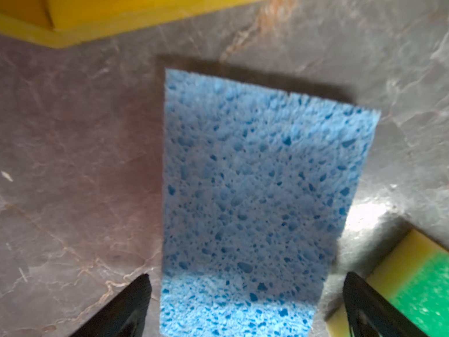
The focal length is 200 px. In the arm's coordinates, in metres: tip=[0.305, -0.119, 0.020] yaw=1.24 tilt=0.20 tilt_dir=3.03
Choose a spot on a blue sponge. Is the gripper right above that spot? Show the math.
Blue sponge: pixel (267, 151)
Where the gripper would land: (247, 283)
Gap right in the picture ~ 0.008 m
Gap up in the picture ~ 0.062 m
Picture right, in the arm's axes = (cos(yaw), sin(yaw)) = (cos(1.24), sin(1.24)) = (0.325, 0.946)
Picture up, in the arm's axes = (-sin(yaw), cos(yaw)) = (-0.946, 0.325)
Move = gap right * picture right + gap up * picture up = 0.008 * (0.325, 0.946) + 0.062 * (-0.946, 0.325) = (-0.056, 0.028) m
Goal = tip + move = (0.305, -0.119) + (-0.056, 0.028) = (0.249, -0.091) m
Length of the move = sqrt((-0.056)**2 + 0.028**2) = 0.063 m
Lined up (within 0.02 m)? 0.063 >= 0.02, so no
